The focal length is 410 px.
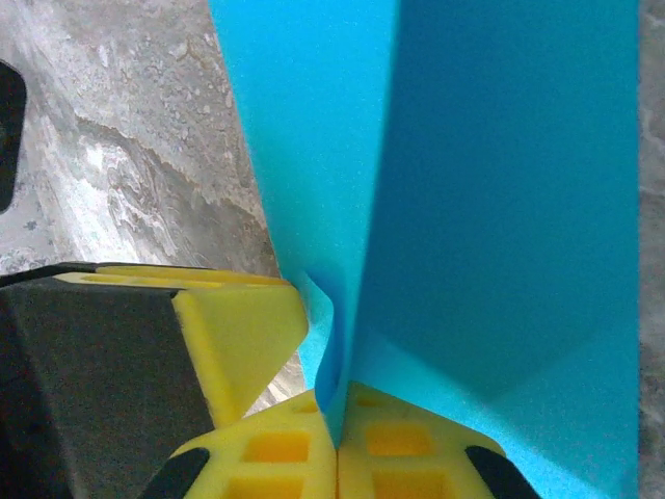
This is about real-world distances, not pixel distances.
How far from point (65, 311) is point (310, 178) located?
6.6 cm

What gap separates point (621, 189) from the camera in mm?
61

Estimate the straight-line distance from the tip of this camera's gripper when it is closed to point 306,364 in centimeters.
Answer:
5.3

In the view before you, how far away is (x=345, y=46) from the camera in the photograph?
9.0 centimetres

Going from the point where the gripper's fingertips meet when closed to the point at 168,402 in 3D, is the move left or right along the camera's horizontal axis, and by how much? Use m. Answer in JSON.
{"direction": "left", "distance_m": 0.038}

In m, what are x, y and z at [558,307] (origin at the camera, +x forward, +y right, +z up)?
(0.073, 0.041, -0.010)

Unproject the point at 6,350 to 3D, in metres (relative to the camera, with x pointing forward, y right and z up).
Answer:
(0.086, -0.070, -0.022)

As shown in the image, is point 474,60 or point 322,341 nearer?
point 474,60

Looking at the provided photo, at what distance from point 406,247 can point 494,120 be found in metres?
0.034

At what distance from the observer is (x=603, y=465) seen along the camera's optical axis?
2.96 inches

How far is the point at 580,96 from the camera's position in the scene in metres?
0.061

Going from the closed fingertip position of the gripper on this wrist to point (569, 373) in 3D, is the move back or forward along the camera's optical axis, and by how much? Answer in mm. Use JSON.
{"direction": "back", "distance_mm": 18}

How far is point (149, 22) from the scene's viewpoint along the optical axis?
15.3 cm

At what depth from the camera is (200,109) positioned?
144 millimetres

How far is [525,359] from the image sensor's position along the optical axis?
8.1cm

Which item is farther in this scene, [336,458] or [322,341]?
[322,341]

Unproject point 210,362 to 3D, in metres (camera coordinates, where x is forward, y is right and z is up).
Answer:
(0.090, -0.028, -0.025)

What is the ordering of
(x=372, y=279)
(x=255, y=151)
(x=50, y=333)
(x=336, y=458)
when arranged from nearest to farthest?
(x=336, y=458), (x=50, y=333), (x=372, y=279), (x=255, y=151)

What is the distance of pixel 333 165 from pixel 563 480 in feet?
0.283

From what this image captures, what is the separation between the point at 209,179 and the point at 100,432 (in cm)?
9.4

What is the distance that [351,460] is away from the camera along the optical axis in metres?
0.060

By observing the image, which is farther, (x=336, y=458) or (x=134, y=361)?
(x=134, y=361)

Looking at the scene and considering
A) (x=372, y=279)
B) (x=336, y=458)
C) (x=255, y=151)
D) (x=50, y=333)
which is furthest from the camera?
(x=255, y=151)

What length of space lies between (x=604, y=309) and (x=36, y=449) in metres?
0.120

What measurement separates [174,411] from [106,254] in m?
0.270

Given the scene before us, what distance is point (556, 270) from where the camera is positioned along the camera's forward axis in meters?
0.071

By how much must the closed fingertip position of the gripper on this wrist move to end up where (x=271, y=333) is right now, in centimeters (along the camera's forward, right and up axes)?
(1.4, -1.7, 1.3)
